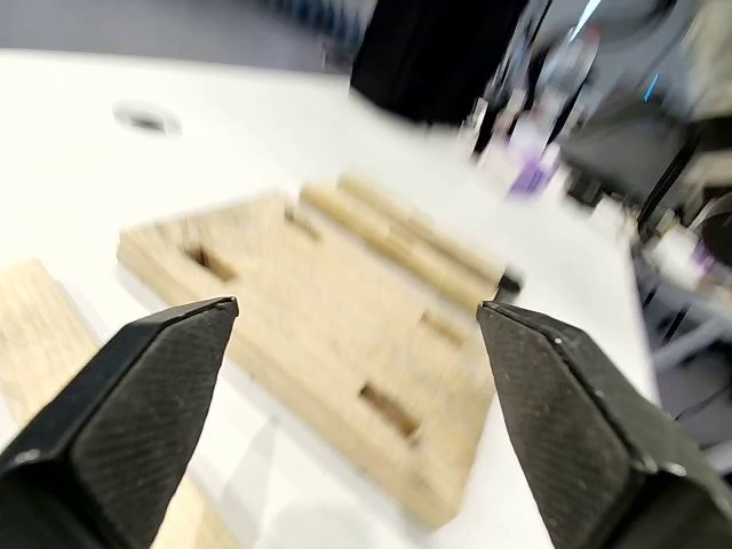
camera to point [426, 233] distance pls
[a] 667 mm
[b] 341 mm
[c] 174 mm
[b]
Which is the closer of the two, point [554, 349] or point [365, 239]?
[a] point [365, 239]
[b] point [554, 349]
[b]
What is the depth value of point [523, 394]?
[a] 51 mm
[b] 24 mm
[c] 35 mm
[d] 74 mm
[d]
